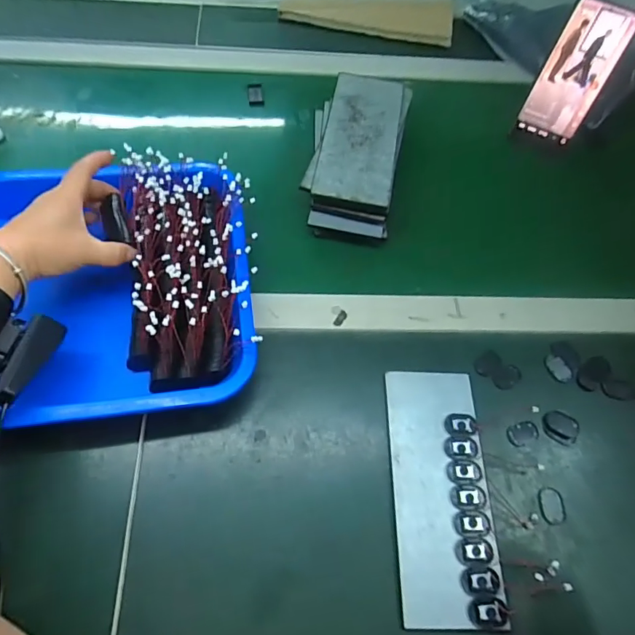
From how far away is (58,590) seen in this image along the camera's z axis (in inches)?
12.93

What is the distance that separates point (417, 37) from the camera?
0.68 m

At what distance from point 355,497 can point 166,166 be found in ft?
1.13

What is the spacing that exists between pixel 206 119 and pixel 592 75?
1.553ft

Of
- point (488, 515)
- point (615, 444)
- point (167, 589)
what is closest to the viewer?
point (167, 589)

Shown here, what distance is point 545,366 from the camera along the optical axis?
1.495 feet

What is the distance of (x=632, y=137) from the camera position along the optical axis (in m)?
0.58

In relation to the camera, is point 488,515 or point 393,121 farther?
point 393,121

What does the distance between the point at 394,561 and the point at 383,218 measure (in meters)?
0.32

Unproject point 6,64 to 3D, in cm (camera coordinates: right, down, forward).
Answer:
(-40.2, -32.7, 57.4)

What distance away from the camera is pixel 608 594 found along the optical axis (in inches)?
14.79

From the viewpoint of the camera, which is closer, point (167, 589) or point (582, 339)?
point (167, 589)

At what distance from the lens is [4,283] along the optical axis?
0.33 m

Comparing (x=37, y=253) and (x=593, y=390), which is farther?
(x=593, y=390)

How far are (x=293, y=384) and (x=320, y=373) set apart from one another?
2.7cm

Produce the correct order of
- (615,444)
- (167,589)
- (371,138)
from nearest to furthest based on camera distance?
(167,589) → (615,444) → (371,138)

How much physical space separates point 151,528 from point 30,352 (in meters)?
0.17

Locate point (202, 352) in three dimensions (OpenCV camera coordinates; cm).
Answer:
(-9.9, 3.0, 39.3)

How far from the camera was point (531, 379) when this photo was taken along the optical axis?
45.0 cm

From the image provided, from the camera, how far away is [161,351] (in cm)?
38.5

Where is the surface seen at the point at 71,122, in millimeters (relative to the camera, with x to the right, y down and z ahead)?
(-303, -239, 549)

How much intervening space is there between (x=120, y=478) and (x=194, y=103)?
470 mm

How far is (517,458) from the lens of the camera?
413 millimetres
